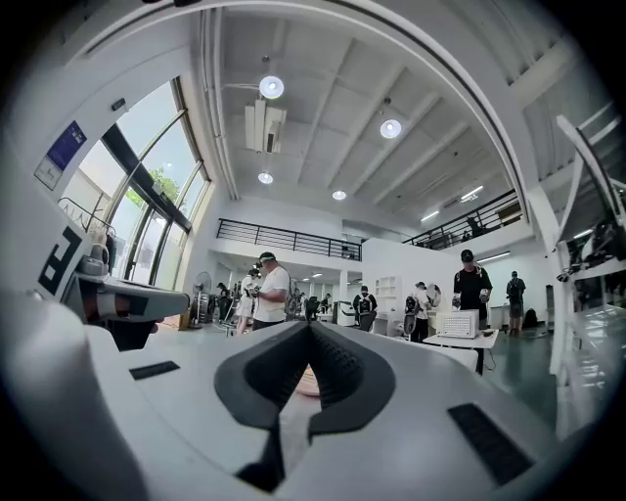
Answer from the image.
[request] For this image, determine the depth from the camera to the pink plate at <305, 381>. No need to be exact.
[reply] Approx. 52 cm.
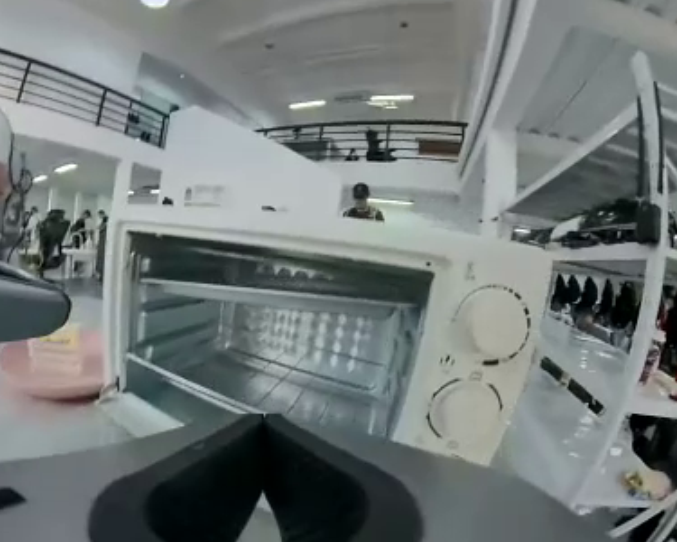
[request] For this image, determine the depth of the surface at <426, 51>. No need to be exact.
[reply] Approx. 449 cm.
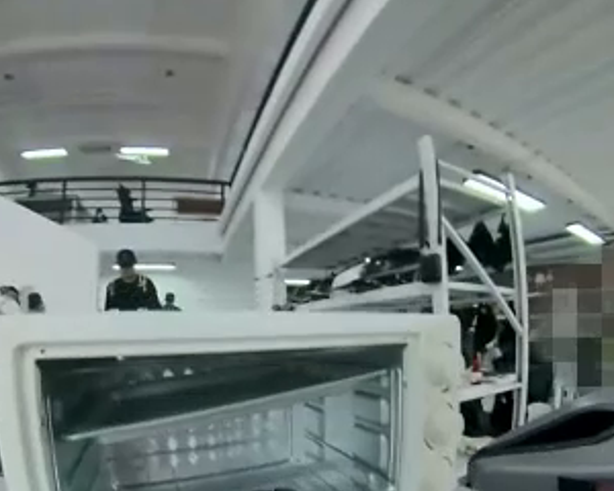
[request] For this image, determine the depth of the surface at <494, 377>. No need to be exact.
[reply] Approx. 122 cm.
